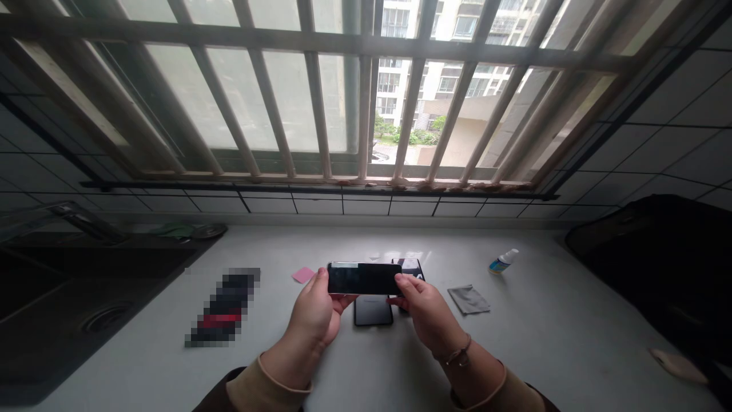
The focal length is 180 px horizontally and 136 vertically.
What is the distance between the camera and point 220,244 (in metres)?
0.572

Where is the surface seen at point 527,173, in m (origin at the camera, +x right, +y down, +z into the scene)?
(0.484, -0.136, 0.569)

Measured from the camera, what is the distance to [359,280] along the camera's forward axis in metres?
0.616

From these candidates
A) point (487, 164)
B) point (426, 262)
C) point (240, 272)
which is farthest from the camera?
point (487, 164)

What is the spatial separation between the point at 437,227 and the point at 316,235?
16.08 inches

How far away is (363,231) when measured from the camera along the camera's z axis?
606 mm

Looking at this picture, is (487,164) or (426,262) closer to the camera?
(426,262)

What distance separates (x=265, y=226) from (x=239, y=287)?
26.9 centimetres

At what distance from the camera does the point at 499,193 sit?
0.566m

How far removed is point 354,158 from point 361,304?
45.5 cm

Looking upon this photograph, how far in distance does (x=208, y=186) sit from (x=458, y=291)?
2.484ft

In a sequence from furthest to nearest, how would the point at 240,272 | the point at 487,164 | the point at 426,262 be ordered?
the point at 487,164, the point at 426,262, the point at 240,272

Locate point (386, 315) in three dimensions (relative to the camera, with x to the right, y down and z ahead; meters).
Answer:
(0.031, 0.292, 0.370)

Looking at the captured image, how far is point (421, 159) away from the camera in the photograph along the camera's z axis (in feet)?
18.619

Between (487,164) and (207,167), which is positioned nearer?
(207,167)

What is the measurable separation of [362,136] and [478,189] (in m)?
0.392

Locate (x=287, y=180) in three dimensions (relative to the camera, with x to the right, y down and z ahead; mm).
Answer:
(-241, -101, 527)

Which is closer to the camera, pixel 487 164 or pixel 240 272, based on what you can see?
pixel 240 272

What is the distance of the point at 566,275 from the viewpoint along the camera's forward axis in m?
0.493

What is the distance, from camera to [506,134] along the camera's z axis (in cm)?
65.4

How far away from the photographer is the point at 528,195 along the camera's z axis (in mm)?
573

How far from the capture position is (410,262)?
1.617 feet

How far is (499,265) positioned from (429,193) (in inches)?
11.99
